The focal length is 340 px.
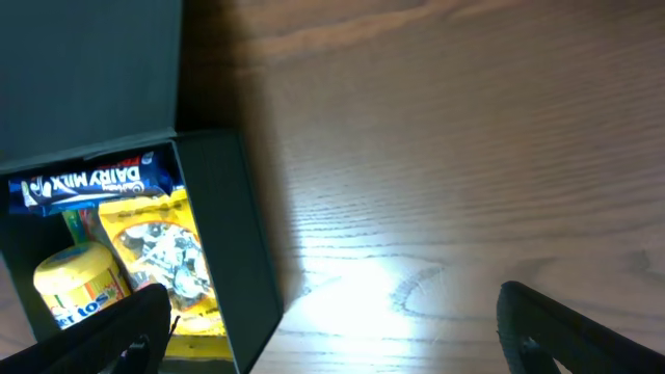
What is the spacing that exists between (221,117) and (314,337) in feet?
0.709

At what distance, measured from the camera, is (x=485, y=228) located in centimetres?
25.4

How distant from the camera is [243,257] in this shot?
0.870 ft

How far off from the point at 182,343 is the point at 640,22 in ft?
1.320

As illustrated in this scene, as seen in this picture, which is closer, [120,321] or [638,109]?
[120,321]

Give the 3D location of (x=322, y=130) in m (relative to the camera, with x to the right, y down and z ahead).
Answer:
(-0.005, -0.044, 0.266)

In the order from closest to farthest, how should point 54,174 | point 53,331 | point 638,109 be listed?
point 638,109, point 54,174, point 53,331

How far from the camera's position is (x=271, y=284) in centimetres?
30.9

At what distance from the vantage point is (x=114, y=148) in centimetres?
22.0

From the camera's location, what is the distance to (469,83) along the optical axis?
9.15 inches

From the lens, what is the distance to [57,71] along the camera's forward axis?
0.255 m

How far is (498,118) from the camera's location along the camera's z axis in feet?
0.766

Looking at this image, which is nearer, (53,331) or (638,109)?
(638,109)

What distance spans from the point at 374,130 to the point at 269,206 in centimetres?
11.1

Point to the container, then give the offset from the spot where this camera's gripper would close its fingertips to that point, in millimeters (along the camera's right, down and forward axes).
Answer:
(250, 239), offset (-65, 10, 184)

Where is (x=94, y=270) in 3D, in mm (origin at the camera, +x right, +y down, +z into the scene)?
(-205, 74, 290)

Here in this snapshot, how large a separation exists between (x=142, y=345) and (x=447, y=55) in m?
0.235

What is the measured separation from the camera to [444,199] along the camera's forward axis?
0.256 metres
